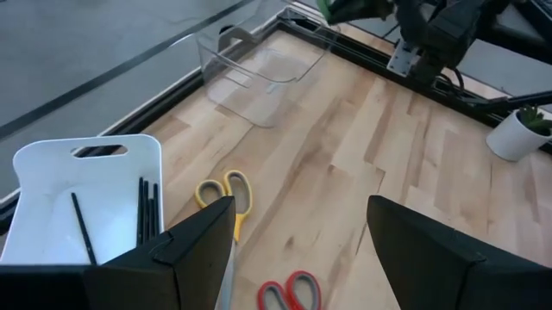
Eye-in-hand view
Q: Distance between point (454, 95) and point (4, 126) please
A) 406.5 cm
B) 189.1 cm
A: B
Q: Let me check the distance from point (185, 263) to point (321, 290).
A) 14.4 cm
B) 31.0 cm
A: B
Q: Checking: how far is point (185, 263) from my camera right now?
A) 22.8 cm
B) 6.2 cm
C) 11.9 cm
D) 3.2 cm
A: B
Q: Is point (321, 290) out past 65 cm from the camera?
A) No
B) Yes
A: A
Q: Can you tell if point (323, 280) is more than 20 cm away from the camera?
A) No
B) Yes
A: B
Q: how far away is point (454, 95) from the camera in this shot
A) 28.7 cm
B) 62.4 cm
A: B
